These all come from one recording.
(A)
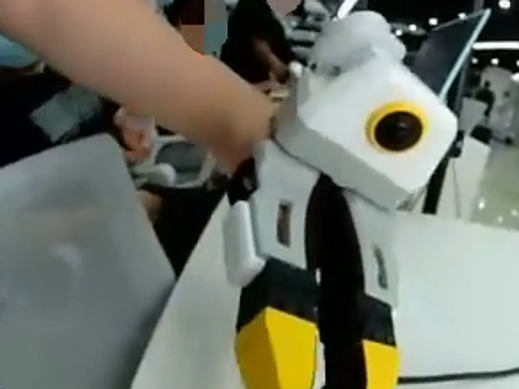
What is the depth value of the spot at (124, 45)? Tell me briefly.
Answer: That's 24.4 cm.
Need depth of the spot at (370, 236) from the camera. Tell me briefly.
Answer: Looks like 18.0 cm.
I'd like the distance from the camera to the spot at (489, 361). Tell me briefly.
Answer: Around 27.2 cm.
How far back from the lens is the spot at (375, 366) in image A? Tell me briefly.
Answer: Maybe 12.8 cm.
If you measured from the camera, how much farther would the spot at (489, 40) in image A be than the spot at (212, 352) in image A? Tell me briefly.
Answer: Looks like 428.2 cm.
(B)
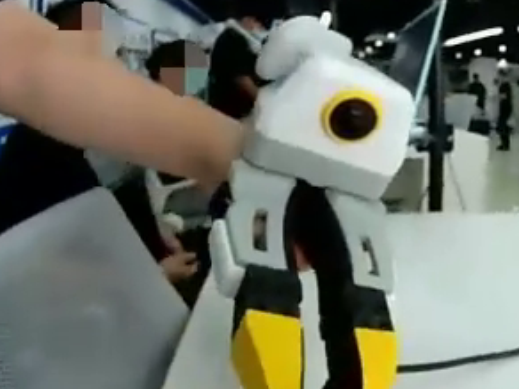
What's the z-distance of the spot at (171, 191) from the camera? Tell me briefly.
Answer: Its depth is about 169.4 cm.
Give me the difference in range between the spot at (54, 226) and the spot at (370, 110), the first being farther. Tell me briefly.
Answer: by 13.5 cm
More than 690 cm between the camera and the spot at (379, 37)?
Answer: No.
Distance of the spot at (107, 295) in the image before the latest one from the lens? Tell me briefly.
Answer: That's 29.2 cm.
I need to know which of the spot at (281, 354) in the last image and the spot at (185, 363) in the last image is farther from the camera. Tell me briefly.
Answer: My answer is the spot at (185, 363) in the last image.
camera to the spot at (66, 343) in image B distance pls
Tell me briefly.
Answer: Depth: 24.8 cm.
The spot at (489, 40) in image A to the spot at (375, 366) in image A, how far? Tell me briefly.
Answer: 605.2 cm or so.
